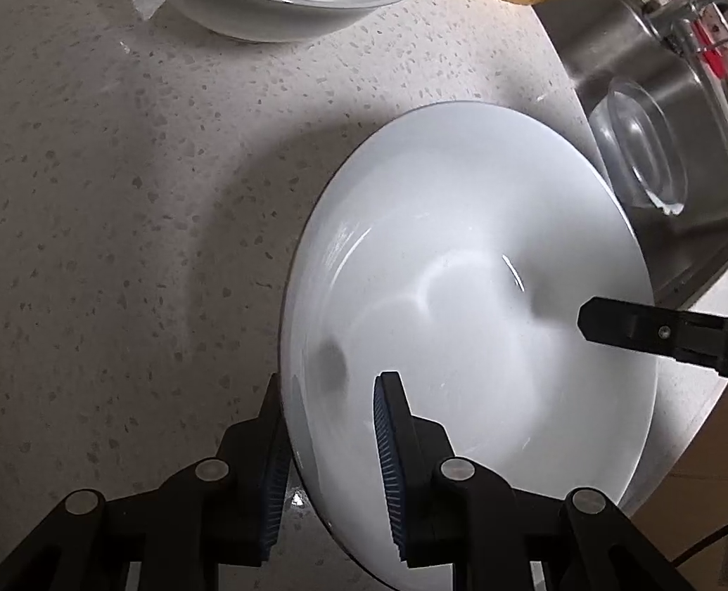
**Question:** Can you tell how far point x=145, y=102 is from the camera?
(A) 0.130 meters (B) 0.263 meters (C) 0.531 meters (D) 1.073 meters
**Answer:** A

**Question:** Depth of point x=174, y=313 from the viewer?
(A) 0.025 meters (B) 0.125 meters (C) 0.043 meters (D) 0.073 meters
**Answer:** B

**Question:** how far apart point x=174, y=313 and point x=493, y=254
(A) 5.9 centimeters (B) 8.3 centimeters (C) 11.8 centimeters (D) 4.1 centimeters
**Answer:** C

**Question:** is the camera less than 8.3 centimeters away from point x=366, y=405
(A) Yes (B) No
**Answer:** B

